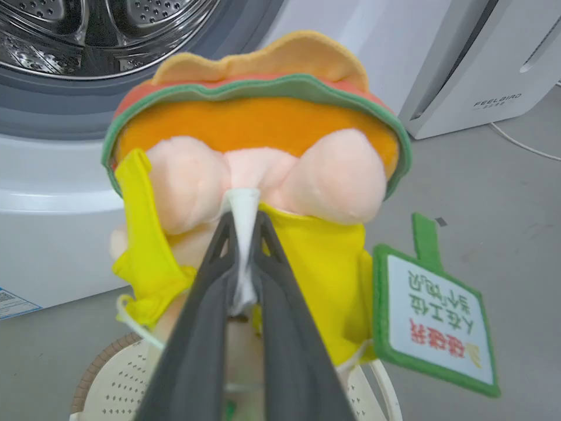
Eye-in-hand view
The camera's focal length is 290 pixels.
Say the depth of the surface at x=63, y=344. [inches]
It's 16.6 in away.
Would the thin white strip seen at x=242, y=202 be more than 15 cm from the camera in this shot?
no
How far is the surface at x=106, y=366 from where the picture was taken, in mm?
About 290 mm from the camera.
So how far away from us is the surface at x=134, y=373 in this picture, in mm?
Roughly 338 mm from the viewpoint.
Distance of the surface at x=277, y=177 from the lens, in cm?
Maybe 12.0 cm.
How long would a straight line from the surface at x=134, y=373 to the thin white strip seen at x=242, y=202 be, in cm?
The distance is about 35.1 cm.
